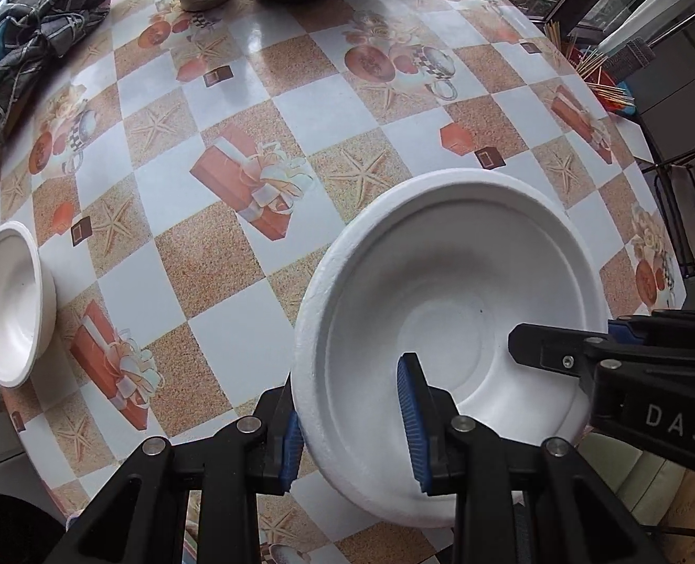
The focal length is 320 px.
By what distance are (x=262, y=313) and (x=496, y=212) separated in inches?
5.74

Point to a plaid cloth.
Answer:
[29, 55]

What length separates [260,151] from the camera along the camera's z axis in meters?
0.208

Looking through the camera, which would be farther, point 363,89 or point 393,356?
point 363,89

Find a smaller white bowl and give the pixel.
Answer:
[10,310]

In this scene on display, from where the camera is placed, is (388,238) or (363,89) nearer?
(388,238)

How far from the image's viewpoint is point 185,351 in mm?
188

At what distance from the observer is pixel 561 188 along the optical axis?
0.234m

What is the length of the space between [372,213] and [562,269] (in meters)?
0.087

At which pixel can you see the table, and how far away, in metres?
(270, 98), 0.214 metres

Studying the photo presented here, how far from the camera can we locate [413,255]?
12.8 cm

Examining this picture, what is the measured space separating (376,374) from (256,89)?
22.3 cm

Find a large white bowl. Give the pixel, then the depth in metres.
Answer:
[448, 302], 0.139 metres

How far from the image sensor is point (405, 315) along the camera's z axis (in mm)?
135

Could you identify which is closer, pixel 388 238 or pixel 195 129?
pixel 388 238

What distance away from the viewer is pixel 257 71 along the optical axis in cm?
21.6

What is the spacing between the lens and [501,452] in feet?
0.206

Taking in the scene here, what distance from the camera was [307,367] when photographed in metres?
0.097

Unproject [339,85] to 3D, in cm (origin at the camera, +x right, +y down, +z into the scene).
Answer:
(-0.7, -15.5, 22.0)

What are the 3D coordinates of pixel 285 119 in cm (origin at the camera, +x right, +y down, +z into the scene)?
(-4.7, -11.9, 21.3)

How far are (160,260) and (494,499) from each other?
22.0cm
